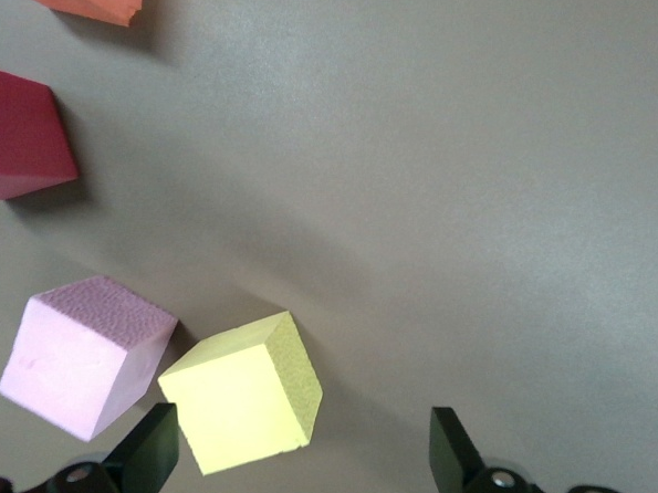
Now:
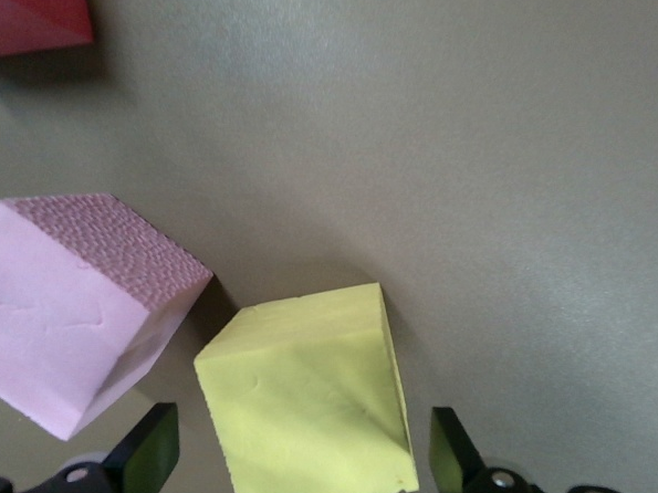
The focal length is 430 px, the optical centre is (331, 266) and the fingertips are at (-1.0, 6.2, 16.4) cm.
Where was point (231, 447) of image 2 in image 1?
[191, 430]
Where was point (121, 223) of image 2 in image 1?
[109, 296]
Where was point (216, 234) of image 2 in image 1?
[176, 292]
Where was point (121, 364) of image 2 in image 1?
[116, 387]
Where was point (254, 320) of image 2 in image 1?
[203, 347]
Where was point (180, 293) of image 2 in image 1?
[150, 337]
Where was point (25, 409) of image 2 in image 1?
[62, 422]
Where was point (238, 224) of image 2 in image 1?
[190, 284]
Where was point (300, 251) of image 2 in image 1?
[234, 296]
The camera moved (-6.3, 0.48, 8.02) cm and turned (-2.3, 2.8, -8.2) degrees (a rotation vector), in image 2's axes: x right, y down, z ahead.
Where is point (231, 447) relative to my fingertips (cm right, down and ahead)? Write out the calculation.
In image 1: (191, 430)
Lens distortion: small
Corrected for the turn = (191, 430) rotated by (2.3, -2.8, 8.2) degrees = (148, 390)
Parallax in x = 148 - 231 = -83 px
Pixels from centre = 148 - 331 = -183 px
Depth = (focal length × move right - pixels from centre × move ahead) / parallax = (430 × (-6.3) - (-183) × 8.02) / (-83) = (-2709 - (-1467.66)) / (-83) = -1241.34 / (-83) = 15.0 cm
Right of the camera = (x - centre x) × depth / focal length = (231 - 331) × 15.0 / 430 = -3.5 cm
Down from the camera = (y - centre y) × depth / focal length = (447 - 266) × 15.0 / 430 = 6.3 cm
From the fingertips = (right, down, depth) - fingertips = (-3.5, 6.3, 15.0) - (-1.0, 6.2, 16.4) = (-2.5, 0.1, -1.4) cm
Between the fingers? maybe
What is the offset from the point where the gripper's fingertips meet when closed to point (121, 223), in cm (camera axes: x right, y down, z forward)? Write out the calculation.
In image 1: (109, 296)
Lens distortion: small
Corrected for the turn = (109, 296) rotated by (2.3, -2.8, 8.2) degrees = (81, 245)
Parallax in x = 81 - 121 = -40 px
Pixels from centre = 81 - 331 = -250 px
Depth = (focal length × move right - pixels from centre × move ahead) / parallax = (430 × (-6.3) - (-250) × 8.02) / (-40) = (-2709 - (-2005)) / (-40) = -704 / (-40) = 17.6 cm
Right of the camera = (x - centre x) × depth / focal length = (121 - 331) × 17.6 / 430 = -8.6 cm
Down from the camera = (y - centre y) × depth / focal length = (223 - 266) × 17.6 / 430 = -1.8 cm
From the fingertips = (right, down, depth) - fingertips = (-8.6, -1.8, 17.6) - (-1.0, 6.2, 16.4) = (-7.6, -8.0, 1.2) cm
Between the fingers? no
